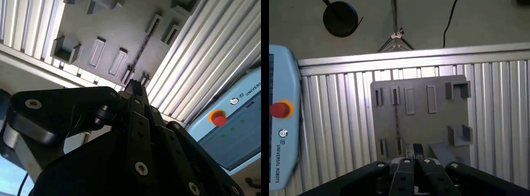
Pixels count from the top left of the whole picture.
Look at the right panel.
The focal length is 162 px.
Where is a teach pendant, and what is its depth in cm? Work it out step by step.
Location: (281, 122)
Endpoints: (285, 47), (285, 186)
Apparent span = 186 - 47 = 139 px
Real span ≈ 28.3 cm
Distance from the camera = focal length * real span / apparent span = 162 * 28.3 / 139 = 33.0 cm
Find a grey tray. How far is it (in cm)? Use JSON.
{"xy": [440, 119], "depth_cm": 34.9}
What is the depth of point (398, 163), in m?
0.12
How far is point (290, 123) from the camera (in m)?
0.32
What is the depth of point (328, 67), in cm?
34.7
